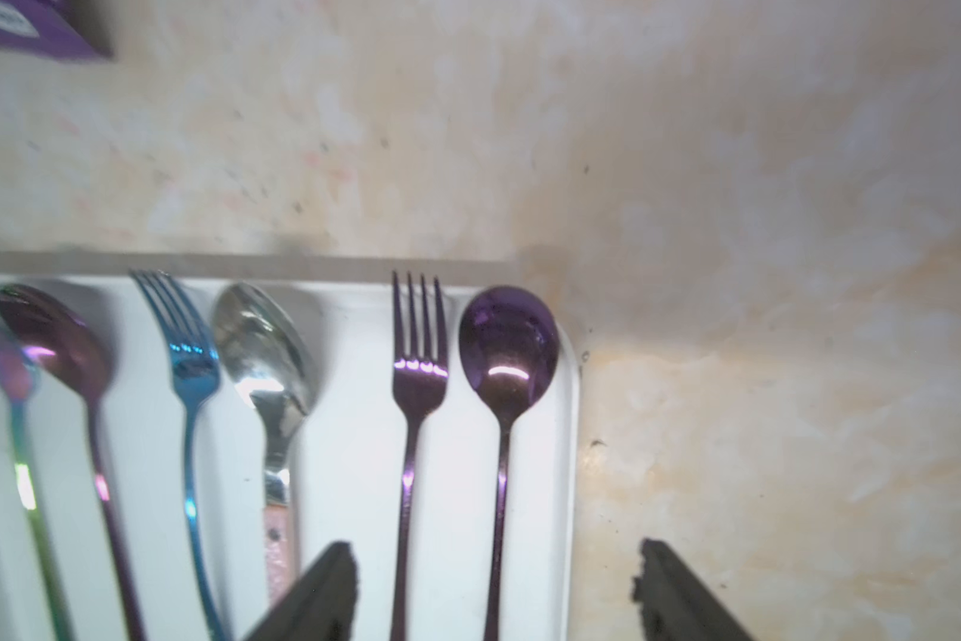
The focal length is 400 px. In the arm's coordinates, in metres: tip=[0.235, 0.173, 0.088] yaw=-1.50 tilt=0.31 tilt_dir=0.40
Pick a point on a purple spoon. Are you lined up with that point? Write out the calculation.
Purple spoon: pixel (508, 344)
Where the gripper would land: (522, 420)
Gap right in the image: about -0.006 m
Gap up in the image: about 0.029 m
Image right, in the arm's axes = (cos(yaw), sin(yaw)) = (cos(-1.50), sin(-1.50)) = (0.071, -0.997)
Image up, in the arm's axes = (-sin(yaw), cos(yaw)) = (0.997, 0.071)
Move = gap right * image right + gap up * image up = -0.006 * (0.071, -0.997) + 0.029 * (0.997, 0.071) = (0.028, 0.008) m
Target = tip + move = (0.235, 0.173) + (0.028, 0.008) = (0.263, 0.181) m
Distance to move = sqrt(0.028^2 + 0.008^2) = 0.029 m
Lined up (within 0.02 m)? 0.029 >= 0.02, so no
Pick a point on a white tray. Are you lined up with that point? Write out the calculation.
White tray: pixel (347, 436)
Where the gripper would land: (522, 420)
Gap right in the image: about -0.079 m
Gap up in the image: about -0.017 m
Image right, in the arm's axes = (cos(yaw), sin(yaw)) = (cos(-1.50), sin(-1.50)) = (0.071, -0.997)
Image up, in the arm's axes = (-sin(yaw), cos(yaw)) = (0.997, 0.071)
Move = gap right * image right + gap up * image up = -0.079 * (0.071, -0.997) + (-0.017) * (0.997, 0.071) = (-0.023, 0.078) m
Target = tip + move = (0.235, 0.173) + (-0.023, 0.078) = (0.212, 0.251) m
Distance to move = sqrt((-0.023)^2 + 0.078^2) = 0.081 m
Lined up (within 0.02 m)? 0.081 >= 0.02, so no
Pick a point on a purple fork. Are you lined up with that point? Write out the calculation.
Purple fork: pixel (418, 374)
Where the gripper would land: (522, 420)
Gap right in the image: about -0.044 m
Gap up in the image: about 0.012 m
Image right, in the arm's axes = (cos(yaw), sin(yaw)) = (cos(-1.50), sin(-1.50)) = (0.071, -0.997)
Image up, in the arm's axes = (-sin(yaw), cos(yaw)) = (0.997, 0.071)
Move = gap right * image right + gap up * image up = -0.044 * (0.071, -0.997) + 0.012 * (0.997, 0.071) = (0.009, 0.045) m
Target = tip + move = (0.235, 0.173) + (0.009, 0.045) = (0.244, 0.218) m
Distance to move = sqrt(0.009^2 + 0.045^2) = 0.046 m
Lined up (within 0.02 m)? 0.046 >= 0.02, so no
